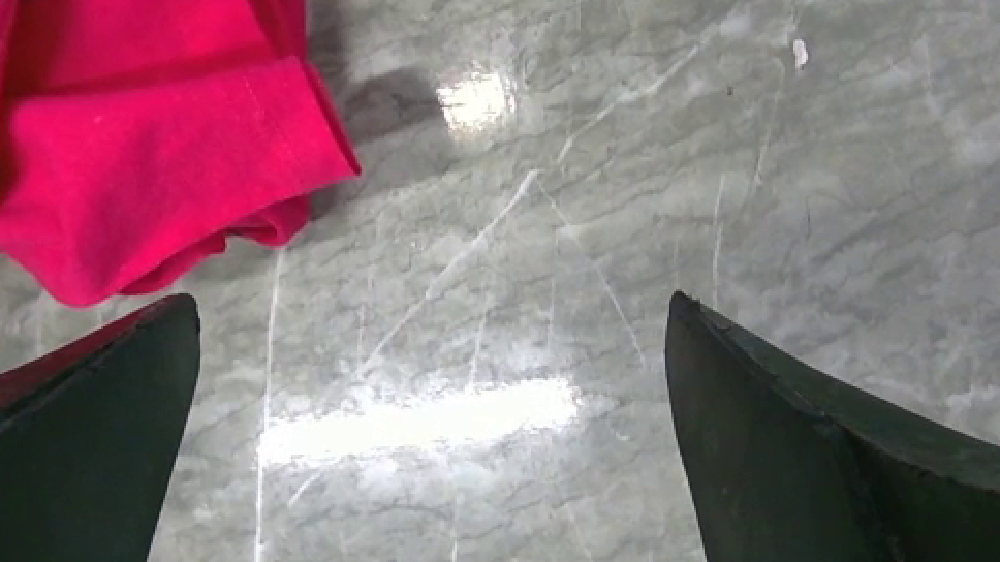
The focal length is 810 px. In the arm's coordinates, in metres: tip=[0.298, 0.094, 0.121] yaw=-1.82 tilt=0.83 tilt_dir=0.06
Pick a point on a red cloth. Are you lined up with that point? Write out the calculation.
Red cloth: at (42, 34)
Where the gripper would land if it went straight down: (557, 244)
Error right in the image: about -0.142 m
Error up in the image: about 0.063 m
Image right, in the arm's axes = (cos(yaw), sin(yaw)) = (cos(-1.82), sin(-1.82)) = (-0.247, -0.969)
Image up, in the arm's axes = (-sin(yaw), cos(yaw)) = (0.969, -0.247)
Move = error right * image right + error up * image up = -0.142 * (-0.247, -0.969) + 0.063 * (0.969, -0.247) = (0.096, 0.122) m
New position = tip + move = (0.298, 0.094) + (0.096, 0.122) = (0.394, 0.216) m
Length of the move = sqrt(0.096^2 + 0.122^2) = 0.155 m
Lined up (within 0.02 m)? 0.155 >= 0.02, so no
